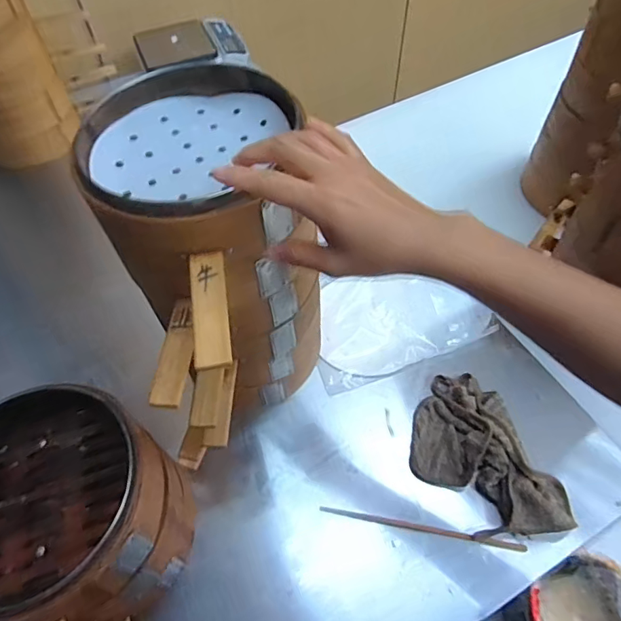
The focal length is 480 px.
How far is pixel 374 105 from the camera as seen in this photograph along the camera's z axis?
4.997ft

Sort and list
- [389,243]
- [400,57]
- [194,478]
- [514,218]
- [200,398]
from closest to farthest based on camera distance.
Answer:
1. [389,243]
2. [200,398]
3. [194,478]
4. [514,218]
5. [400,57]

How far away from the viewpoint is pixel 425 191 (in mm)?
1101

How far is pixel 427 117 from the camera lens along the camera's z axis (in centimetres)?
101.3

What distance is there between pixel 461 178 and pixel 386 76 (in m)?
0.627

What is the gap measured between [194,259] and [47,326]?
53.0 cm

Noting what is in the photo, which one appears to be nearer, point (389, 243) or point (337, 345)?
point (389, 243)

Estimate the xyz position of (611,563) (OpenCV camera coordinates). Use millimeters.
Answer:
(633, 532, 1024)

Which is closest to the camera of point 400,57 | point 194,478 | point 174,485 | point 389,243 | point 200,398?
point 389,243

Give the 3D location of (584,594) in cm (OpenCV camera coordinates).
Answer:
(58.9, 61.3, 104.8)

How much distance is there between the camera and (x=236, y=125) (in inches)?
17.62

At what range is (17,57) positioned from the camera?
78.1cm

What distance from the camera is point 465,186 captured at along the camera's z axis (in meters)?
1.042

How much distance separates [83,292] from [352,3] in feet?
3.428

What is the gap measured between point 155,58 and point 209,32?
124 millimetres

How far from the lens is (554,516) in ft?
1.801

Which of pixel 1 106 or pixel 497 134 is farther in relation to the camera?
pixel 497 134

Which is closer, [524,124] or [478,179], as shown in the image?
[524,124]

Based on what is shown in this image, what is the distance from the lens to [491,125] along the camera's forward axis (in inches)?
37.07

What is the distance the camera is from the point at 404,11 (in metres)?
1.372

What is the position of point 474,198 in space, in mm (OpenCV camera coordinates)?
(352, -240, 1046)

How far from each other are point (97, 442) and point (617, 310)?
0.445 metres

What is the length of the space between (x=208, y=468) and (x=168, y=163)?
1.188ft
